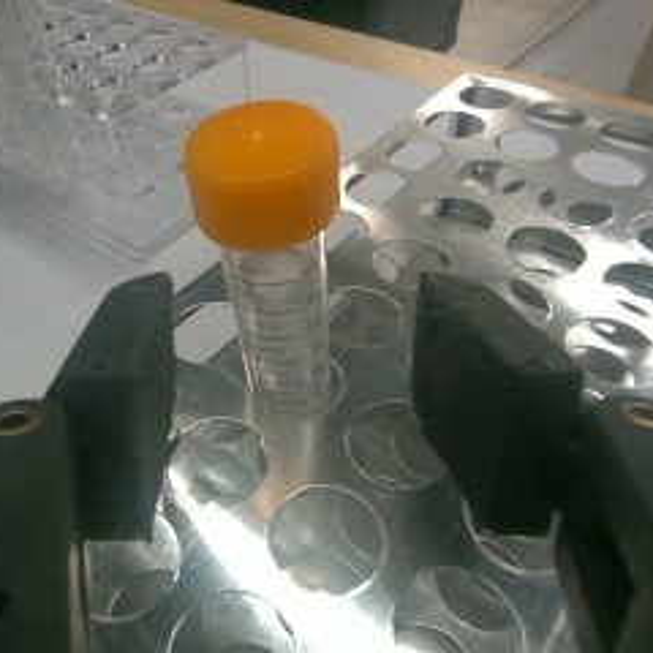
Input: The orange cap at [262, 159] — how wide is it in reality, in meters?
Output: 0.019 meters
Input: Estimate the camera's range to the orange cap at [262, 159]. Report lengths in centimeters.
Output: 7.6 centimeters
